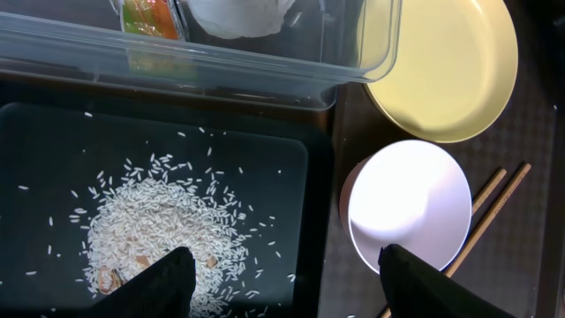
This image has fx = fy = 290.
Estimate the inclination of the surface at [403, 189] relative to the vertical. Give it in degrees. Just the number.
78
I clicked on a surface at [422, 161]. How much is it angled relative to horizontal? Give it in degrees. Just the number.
65
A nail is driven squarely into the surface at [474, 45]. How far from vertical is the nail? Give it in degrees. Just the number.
6
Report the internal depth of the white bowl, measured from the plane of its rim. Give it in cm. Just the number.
4.2
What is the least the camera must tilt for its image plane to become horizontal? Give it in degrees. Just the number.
13
